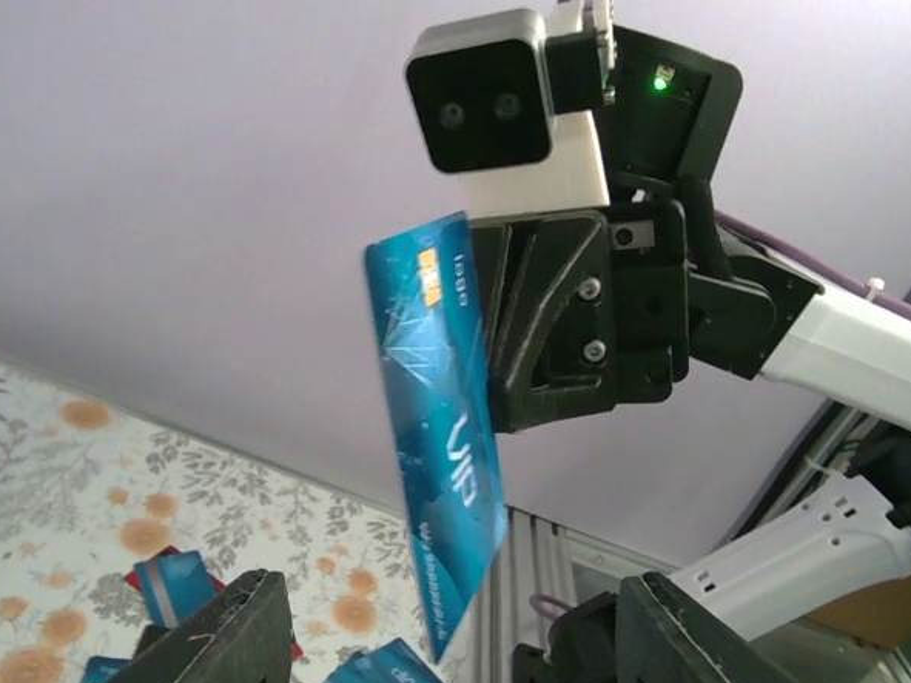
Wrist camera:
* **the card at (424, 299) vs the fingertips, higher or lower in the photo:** higher
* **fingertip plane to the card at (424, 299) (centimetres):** 5
